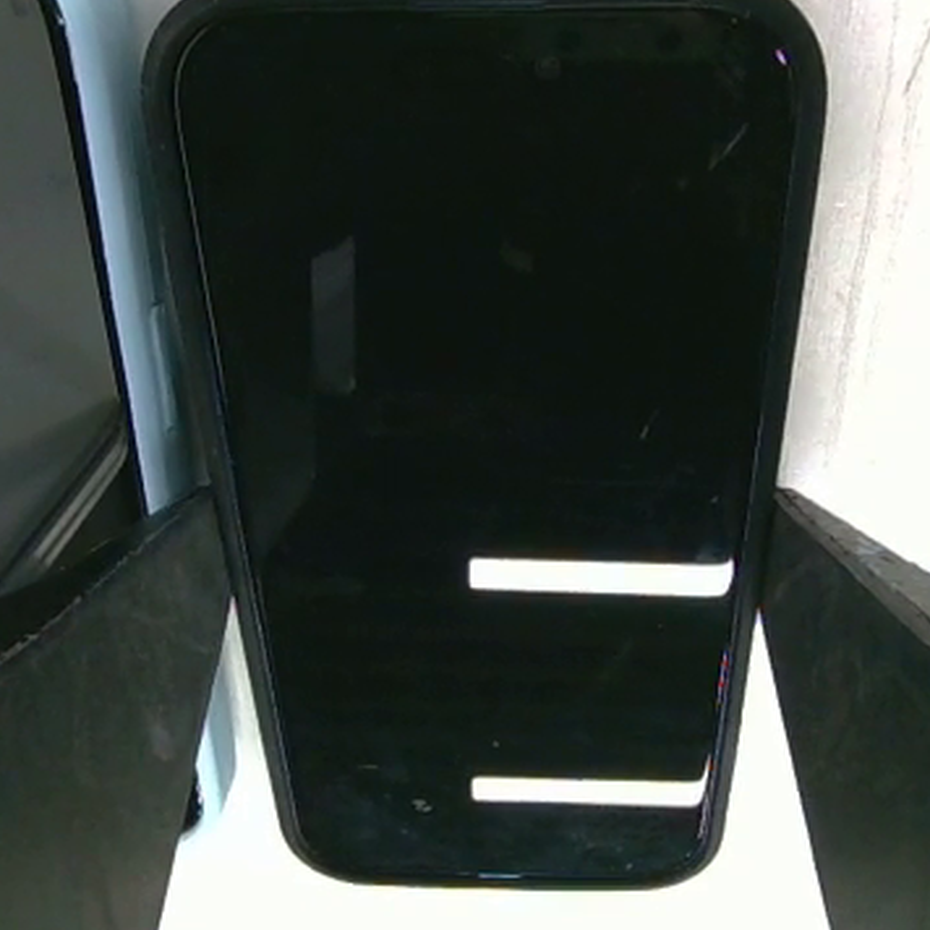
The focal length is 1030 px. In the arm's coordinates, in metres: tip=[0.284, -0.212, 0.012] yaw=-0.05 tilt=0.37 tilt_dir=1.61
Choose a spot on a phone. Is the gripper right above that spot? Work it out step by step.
Phone: pixel (495, 202)
Where the gripper would land: (493, 507)
Offset right in the picture ≈ 0.000 m
Offset up in the picture ≈ 0.051 m
Picture right, in the arm's axes = (cos(yaw), sin(yaw)) = (cos(-0.05), sin(-0.05)) = (0.999, -0.050)
Picture up, in the arm's axes = (-sin(yaw), cos(yaw)) = (0.050, 0.999)
Move = offset right * picture right + offset up * picture up = 0.000 * (0.999, -0.050) + 0.051 * (0.050, 0.999) = (0.003, 0.051) m
New position = tip + move = (0.284, -0.212) + (0.003, 0.051) = (0.287, -0.161) m
Distance to move = sqrt(0.003^2 + 0.051^2) = 0.051 m
Lined up (within 0.02 m)? 0.051 >= 0.02, so no
